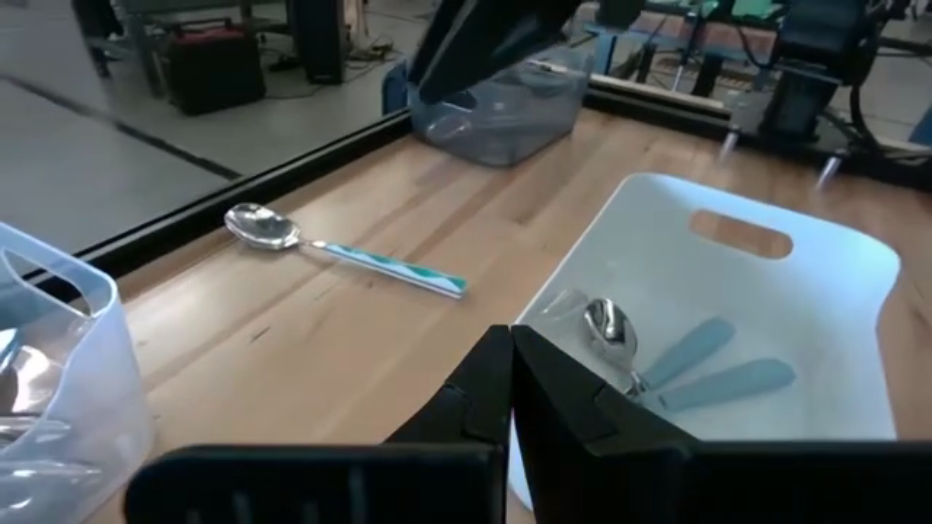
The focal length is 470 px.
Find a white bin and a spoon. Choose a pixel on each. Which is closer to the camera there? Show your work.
White bin: at (797, 300), depth ~ 27.0 cm
Spoon: at (270, 233), depth ~ 32.5 cm
Compare the depths: 27.0 < 32.5
Closer to the camera: white bin
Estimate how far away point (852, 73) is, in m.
0.48
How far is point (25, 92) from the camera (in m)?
2.73
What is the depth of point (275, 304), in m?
0.29
